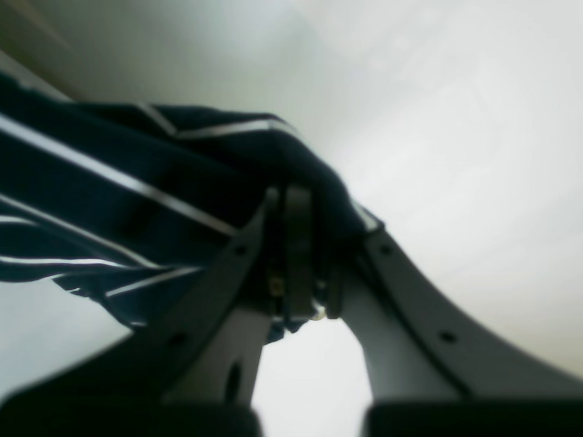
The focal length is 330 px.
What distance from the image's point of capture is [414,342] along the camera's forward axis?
0.057m

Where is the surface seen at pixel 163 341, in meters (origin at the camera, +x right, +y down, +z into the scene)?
(-0.022, 0.021, 0.059)

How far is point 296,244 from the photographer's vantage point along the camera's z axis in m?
0.094

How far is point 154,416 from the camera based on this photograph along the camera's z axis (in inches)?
1.55

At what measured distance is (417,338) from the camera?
0.057m

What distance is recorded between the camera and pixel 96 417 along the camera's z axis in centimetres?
4.0

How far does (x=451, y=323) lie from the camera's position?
5.9 centimetres

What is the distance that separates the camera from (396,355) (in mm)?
66

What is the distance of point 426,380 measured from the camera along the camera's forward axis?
0.180 ft

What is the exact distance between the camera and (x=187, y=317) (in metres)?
0.065
